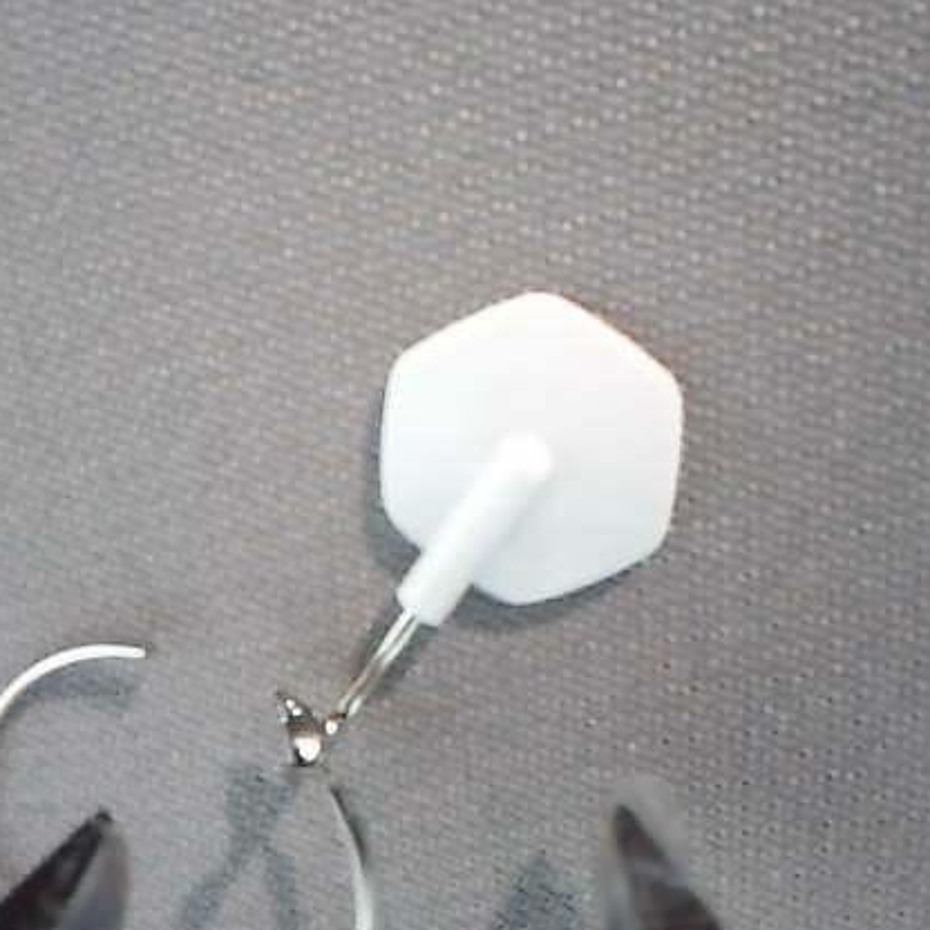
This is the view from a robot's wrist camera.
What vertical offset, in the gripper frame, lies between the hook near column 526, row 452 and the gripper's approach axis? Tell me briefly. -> Estimate: 1.1 in up.
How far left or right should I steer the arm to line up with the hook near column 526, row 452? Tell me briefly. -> 0.6 in to the right.
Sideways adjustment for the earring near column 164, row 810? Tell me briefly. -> My estimate is 1.0 in to the left.
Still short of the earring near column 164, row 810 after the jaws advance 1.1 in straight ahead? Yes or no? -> no
